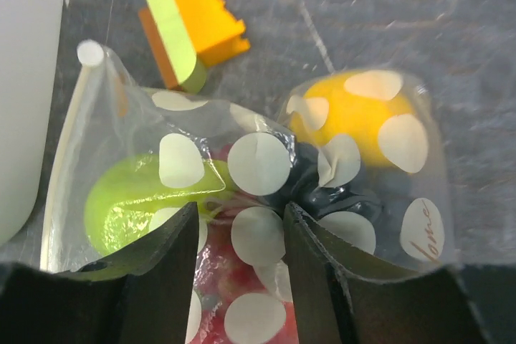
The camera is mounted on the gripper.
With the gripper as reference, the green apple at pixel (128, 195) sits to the left.
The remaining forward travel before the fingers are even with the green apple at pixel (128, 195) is 7 mm.
